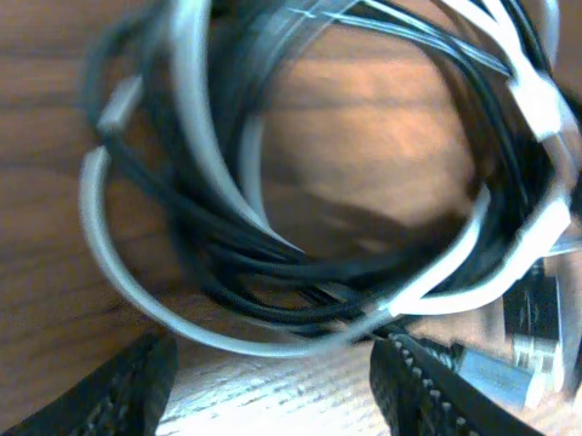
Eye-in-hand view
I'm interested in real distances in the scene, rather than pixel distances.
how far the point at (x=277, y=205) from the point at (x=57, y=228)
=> 54 mm.
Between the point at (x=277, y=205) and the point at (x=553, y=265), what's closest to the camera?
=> The point at (x=277, y=205).
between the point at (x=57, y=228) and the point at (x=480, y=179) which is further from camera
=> The point at (x=480, y=179).
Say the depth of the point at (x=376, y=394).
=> 80 mm.
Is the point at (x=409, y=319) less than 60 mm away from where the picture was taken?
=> No.
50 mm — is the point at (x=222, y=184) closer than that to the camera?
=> No.
